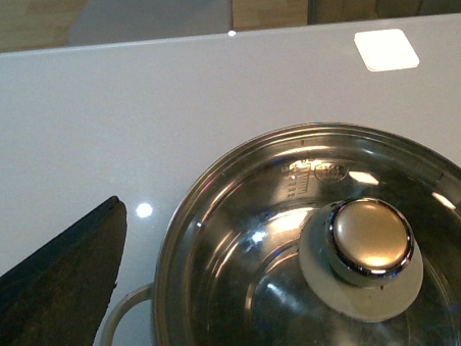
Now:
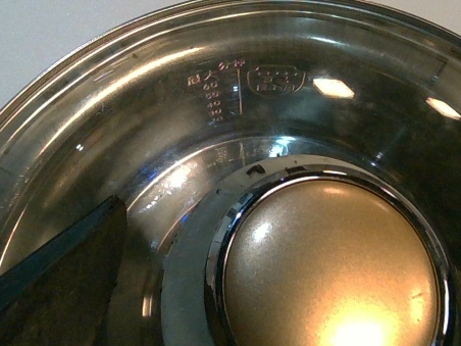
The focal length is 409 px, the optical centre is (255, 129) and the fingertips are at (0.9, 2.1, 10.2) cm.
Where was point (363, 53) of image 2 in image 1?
[381, 158]
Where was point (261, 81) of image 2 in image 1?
[322, 172]
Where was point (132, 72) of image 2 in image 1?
[256, 163]
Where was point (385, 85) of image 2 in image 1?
[393, 173]
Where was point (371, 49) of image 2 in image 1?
[386, 156]
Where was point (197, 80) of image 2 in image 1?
[286, 169]
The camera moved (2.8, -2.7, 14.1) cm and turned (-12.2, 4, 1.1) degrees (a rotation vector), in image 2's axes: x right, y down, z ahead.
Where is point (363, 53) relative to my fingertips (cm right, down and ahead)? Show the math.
Match in image 1: (381, 158)
Lens distortion: too large to triangulate
Depth by eye ≈ 17.7 cm
Right of the camera = (x - centre x) * depth / focal length = (363 - 255) * 17.7 / 409 = 4.7 cm
Down from the camera = (y - centre y) * depth / focal length = (53 - 129) * 17.7 / 409 = -3.3 cm
From the fingertips = (right, down, depth) - fingertips = (4.7, -3.3, 17.7) - (0.9, 2.1, 10.2) = (3.8, -5.4, 7.5) cm
Is that point where the fingertips would close? no
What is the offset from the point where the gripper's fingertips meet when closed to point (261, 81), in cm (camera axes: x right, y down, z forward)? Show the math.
Match in image 1: (322, 172)
Lens distortion: small
With the camera's turn undone = (322, 172) rotated by (12.2, -4, -1.1) degrees = (293, 84)
Disparity in x = 293 - 261 = 32 px
Pixels from centre = 293 - 255 = 38 px
Depth = (focal length * move right - pixels from centre * move ahead) / disparity = (409 * 2.8 - 38 * 14.1) / 32 = (1145.2 - 535.8) / 32 = 609.4 / 32 = 19.0 cm
Right of the camera = (x - centre x) * depth / focal length = (261 - 255) * 19.0 / 409 = 0.3 cm
Down from the camera = (y - centre y) * depth / focal length = (81 - 129) * 19.0 / 409 = -2.2 cm
From the fingertips = (right, down, depth) - fingertips = (0.3, -2.2, 19.0) - (0.9, 2.1, 10.2) = (-0.6, -4.3, 8.8) cm
Is that point where the fingertips would close? no
